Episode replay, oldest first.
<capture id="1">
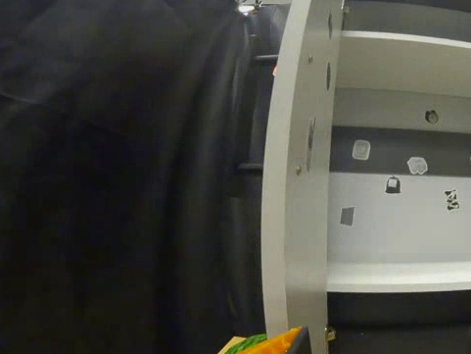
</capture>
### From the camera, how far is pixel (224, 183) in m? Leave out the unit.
1.017

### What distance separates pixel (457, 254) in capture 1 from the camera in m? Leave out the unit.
0.517

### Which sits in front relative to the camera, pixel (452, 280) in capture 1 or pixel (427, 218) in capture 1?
pixel (452, 280) in capture 1

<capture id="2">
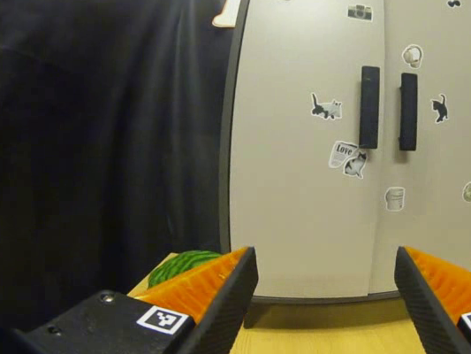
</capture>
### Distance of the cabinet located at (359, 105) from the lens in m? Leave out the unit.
0.393

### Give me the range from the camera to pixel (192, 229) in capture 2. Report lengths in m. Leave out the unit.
1.080

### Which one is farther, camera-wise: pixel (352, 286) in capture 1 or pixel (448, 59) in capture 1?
pixel (448, 59) in capture 1

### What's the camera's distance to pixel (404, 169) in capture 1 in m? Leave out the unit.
0.576

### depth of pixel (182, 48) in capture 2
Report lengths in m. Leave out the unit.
0.986

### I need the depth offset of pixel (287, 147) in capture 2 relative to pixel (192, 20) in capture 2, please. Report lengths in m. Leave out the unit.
-0.526

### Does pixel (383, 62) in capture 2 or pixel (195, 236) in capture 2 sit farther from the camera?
pixel (195, 236) in capture 2

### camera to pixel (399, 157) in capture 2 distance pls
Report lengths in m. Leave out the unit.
0.404

